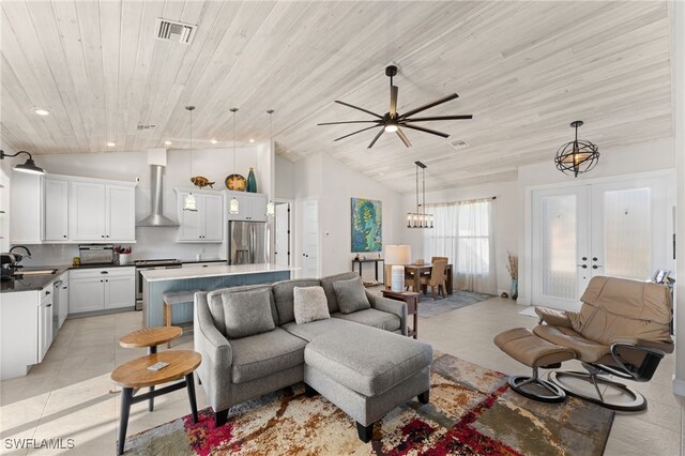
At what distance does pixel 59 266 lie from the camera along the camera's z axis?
528 cm

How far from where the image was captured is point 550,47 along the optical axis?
10.6 feet

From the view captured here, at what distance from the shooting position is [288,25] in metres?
2.72

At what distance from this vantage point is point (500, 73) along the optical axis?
12.2ft

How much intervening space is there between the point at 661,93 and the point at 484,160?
259 cm

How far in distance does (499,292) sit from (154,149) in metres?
7.88

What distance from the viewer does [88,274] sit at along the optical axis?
5.18m

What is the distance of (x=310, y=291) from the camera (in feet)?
11.0

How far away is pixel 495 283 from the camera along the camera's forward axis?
729 centimetres

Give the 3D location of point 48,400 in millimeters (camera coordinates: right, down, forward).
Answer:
(-2421, 1425, 2602)

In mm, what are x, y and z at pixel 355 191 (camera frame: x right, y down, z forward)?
(341, -941, 8047)

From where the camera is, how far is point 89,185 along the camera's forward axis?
17.6 ft

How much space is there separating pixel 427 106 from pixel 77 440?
3822mm

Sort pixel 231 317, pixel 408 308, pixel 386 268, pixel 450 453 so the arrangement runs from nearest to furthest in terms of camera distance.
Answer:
pixel 450 453 < pixel 231 317 < pixel 408 308 < pixel 386 268

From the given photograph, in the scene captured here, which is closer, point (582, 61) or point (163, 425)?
point (163, 425)

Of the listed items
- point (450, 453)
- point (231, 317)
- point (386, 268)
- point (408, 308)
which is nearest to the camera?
point (450, 453)

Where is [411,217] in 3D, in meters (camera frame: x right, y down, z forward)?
(1.60, -0.24, 7.30)

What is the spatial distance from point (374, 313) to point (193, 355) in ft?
6.50

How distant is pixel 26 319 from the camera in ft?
9.84

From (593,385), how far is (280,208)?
709cm

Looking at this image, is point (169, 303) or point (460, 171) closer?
point (169, 303)

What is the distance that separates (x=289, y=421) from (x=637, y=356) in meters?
2.80

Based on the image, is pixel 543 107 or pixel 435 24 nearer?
pixel 435 24
